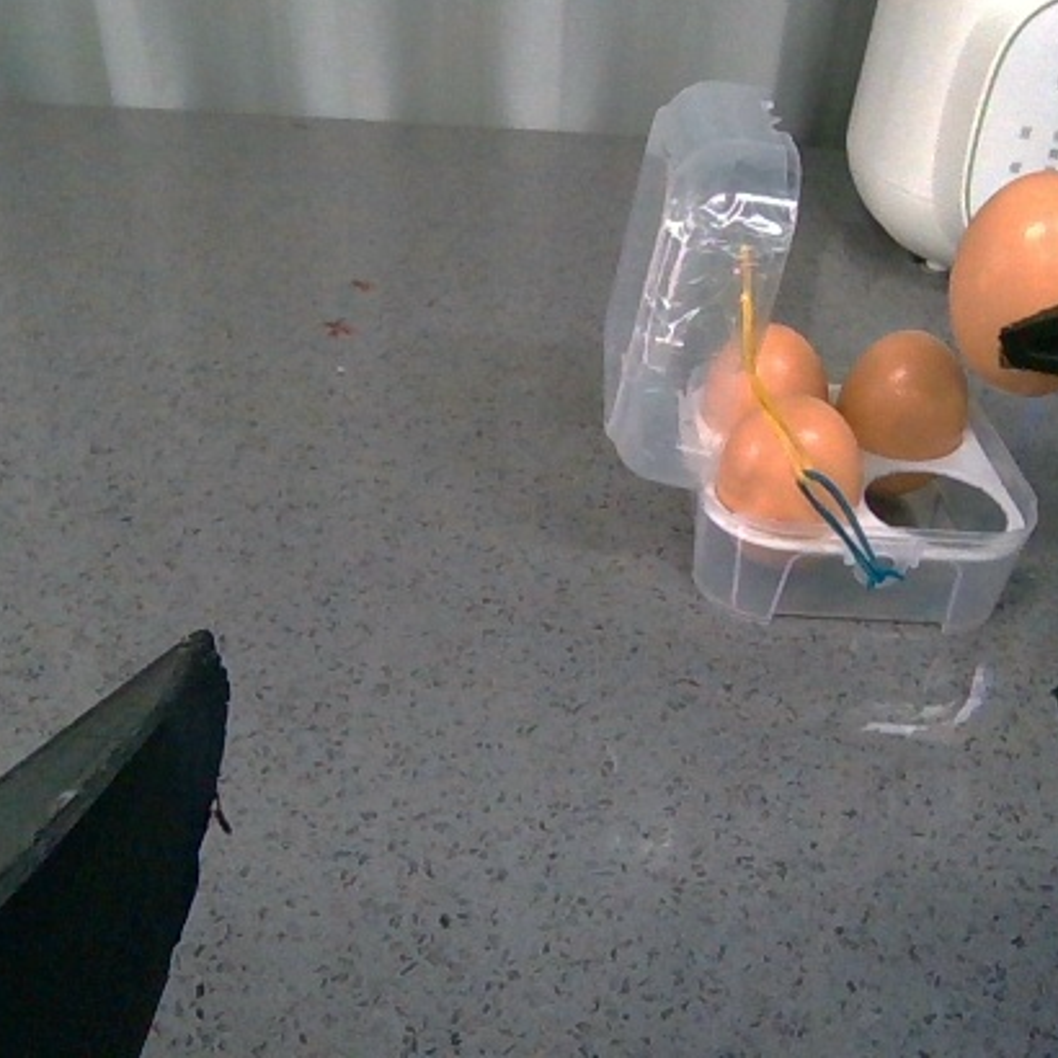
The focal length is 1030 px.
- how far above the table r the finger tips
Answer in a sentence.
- To bring its tips level with the table, the hand must descend 13.4 centimetres.
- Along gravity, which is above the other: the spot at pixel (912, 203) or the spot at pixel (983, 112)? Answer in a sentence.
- The one that's higher is the spot at pixel (983, 112).
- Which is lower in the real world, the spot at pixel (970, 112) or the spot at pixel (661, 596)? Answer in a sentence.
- Of the spot at pixel (970, 112) and the spot at pixel (661, 596), the spot at pixel (661, 596) is lower.
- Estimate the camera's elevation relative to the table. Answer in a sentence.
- The lens's height over the table is 20.5 centimetres.
